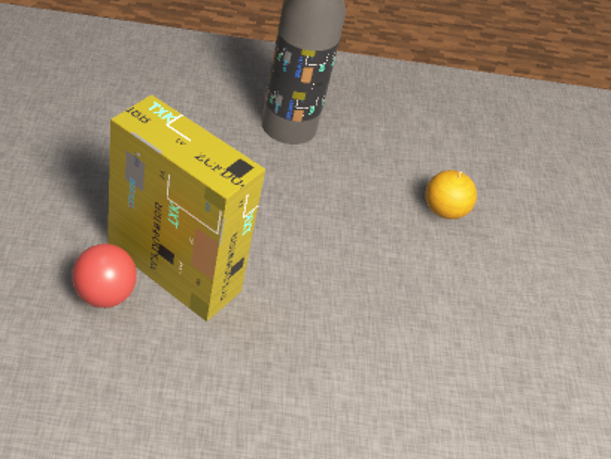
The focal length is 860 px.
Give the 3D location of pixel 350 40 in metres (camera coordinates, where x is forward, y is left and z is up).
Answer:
(2.868, -0.152, 0.631)

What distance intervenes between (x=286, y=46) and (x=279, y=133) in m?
0.131

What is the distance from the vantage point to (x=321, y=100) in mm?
1087

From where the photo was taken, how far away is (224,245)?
826 millimetres

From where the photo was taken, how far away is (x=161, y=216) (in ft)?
2.791

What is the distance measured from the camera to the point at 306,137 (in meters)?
1.121

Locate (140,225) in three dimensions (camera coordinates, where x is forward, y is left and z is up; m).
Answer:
(0.884, 0.172, 0.004)

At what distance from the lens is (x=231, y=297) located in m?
0.925

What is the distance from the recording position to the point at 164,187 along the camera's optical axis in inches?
32.27

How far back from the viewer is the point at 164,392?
0.839 meters

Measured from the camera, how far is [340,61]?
1265 mm

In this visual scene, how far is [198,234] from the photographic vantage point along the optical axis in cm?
82.7

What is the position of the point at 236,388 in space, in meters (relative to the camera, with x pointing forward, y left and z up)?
(0.858, 0.069, -0.158)
